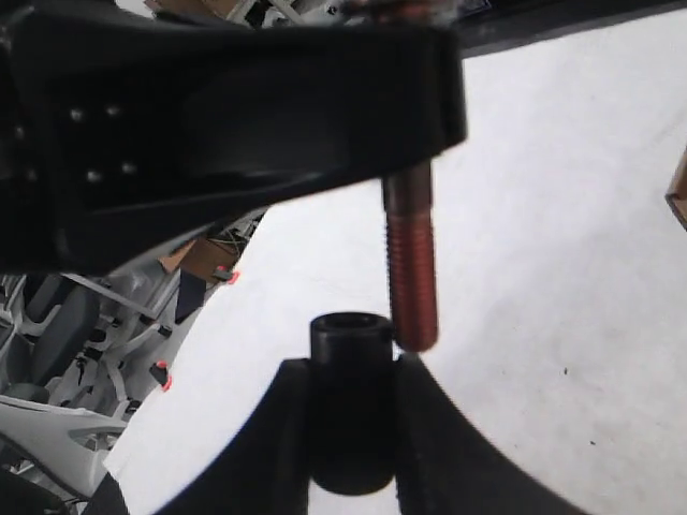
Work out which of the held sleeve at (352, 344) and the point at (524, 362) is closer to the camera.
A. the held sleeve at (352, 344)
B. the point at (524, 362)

A

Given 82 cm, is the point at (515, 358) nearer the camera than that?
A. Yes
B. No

A

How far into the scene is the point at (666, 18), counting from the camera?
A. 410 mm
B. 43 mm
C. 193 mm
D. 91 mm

A

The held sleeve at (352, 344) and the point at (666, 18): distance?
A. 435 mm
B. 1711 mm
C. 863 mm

A

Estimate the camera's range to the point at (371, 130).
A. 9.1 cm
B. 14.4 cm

A

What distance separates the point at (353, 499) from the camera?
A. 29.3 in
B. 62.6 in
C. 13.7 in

C

